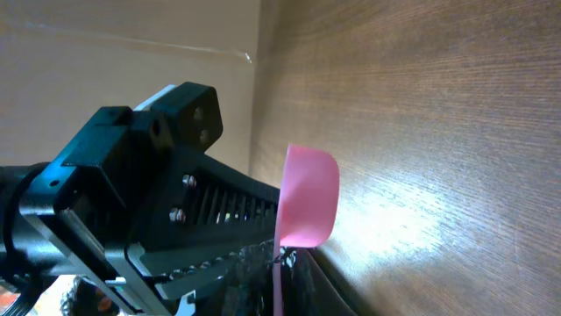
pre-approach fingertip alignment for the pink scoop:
right: 11 mm, then up: 14 mm
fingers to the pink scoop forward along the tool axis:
17 mm
